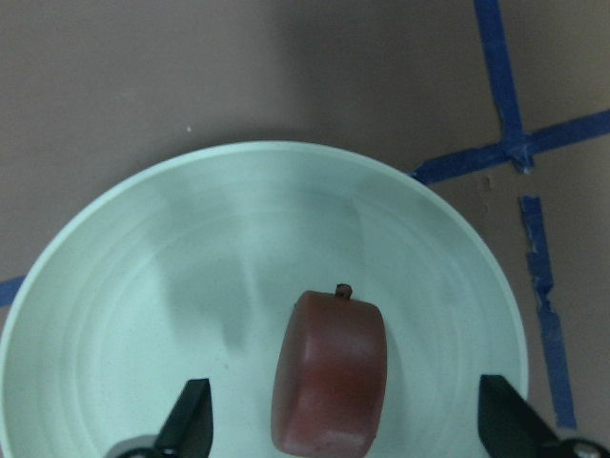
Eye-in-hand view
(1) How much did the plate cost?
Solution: Can't tell from the photo.
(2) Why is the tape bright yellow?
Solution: It isn't yellow; the tape is blue.
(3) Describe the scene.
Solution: A round, pale green plate sits on a brownish-grey surface marked with strips of blue tape. A reddish-brown object with a small dark stub on top rests on it. Black gripper fingers reach in from the bottom of the view.
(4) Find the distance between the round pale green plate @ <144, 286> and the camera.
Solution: ~17.5 cm
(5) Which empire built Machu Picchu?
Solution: Machu Picchu was built by the Inca Empire in the 15th century.
